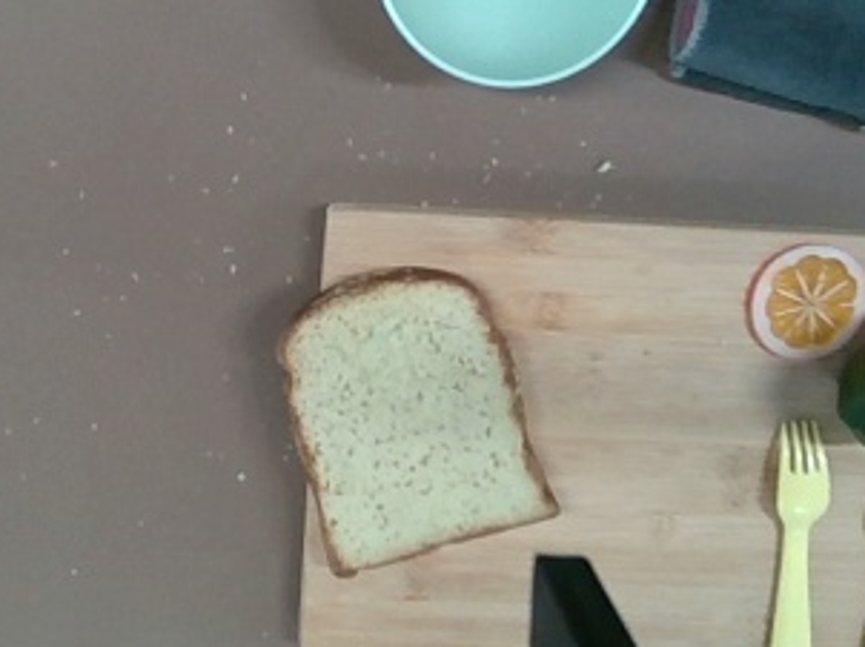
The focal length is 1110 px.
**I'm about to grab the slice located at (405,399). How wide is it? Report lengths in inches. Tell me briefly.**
Around 4.1in, I'd say.

